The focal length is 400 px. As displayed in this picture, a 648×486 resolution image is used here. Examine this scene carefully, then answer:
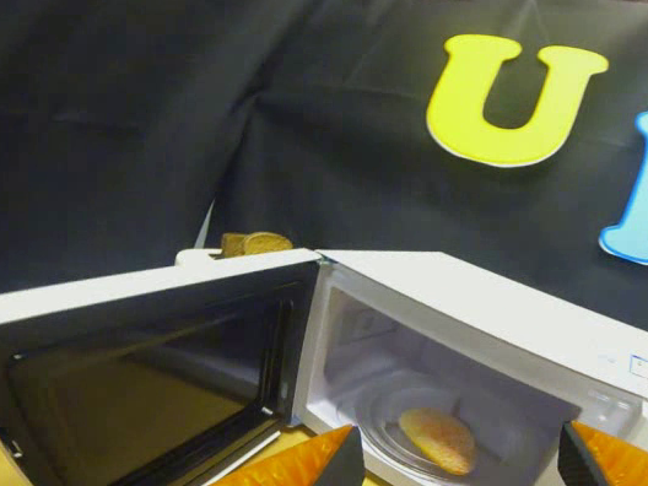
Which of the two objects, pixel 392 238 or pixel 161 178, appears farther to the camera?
pixel 161 178

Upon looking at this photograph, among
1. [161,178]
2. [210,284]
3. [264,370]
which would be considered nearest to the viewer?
[210,284]

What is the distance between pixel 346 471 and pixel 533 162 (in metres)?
0.655

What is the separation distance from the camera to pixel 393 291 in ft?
1.032

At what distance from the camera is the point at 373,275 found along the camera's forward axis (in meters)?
0.344

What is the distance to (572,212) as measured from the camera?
559 millimetres

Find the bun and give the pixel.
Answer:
[437,439]

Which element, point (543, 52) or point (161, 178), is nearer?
point (543, 52)

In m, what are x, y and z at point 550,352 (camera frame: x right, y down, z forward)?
(0.151, 0.087, 0.226)

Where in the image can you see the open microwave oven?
[534,334]

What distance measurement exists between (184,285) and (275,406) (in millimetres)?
224

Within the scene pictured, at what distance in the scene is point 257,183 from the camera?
967mm

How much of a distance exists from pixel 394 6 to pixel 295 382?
3.241ft

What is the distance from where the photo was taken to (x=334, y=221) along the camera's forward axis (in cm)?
88.3

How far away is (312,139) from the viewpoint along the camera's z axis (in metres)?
0.905

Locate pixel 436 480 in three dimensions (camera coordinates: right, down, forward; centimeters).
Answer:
(8.5, 25.1, 29.5)

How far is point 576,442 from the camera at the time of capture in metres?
0.100

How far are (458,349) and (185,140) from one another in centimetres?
96.7

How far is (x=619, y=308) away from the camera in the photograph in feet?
1.601
